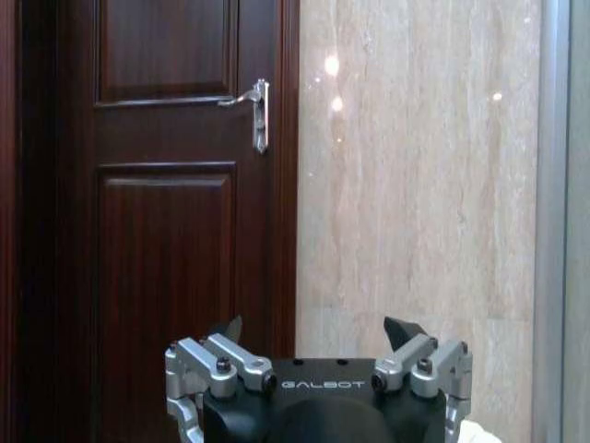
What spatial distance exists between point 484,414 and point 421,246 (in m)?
0.29

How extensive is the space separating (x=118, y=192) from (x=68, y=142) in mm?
199

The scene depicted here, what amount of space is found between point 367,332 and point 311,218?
8.99 inches

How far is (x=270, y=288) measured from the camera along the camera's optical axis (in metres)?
0.68

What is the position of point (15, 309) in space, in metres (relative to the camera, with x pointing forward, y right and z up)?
(0.770, -0.743, -0.159)

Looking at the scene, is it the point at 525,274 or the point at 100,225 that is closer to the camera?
the point at 525,274

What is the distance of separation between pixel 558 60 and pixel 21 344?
53.61 inches

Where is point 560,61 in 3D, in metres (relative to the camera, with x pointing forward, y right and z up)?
(0.571, 0.517, 0.246)

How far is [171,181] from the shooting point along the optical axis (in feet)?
2.73

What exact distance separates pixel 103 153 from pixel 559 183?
112.3 centimetres

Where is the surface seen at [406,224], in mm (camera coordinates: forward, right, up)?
(643, 238, 7)

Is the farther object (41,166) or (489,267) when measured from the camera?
(41,166)

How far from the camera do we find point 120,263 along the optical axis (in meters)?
0.85

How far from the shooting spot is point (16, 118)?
2.522 ft

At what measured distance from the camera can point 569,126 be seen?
0.56 meters

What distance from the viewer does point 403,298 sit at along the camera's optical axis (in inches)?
25.28

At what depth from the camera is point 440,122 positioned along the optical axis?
0.63m

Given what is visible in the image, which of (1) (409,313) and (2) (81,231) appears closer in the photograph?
(1) (409,313)

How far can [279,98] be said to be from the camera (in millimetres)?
674

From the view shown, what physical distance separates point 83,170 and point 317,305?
2.482 feet

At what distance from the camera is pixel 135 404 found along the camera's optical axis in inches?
33.82
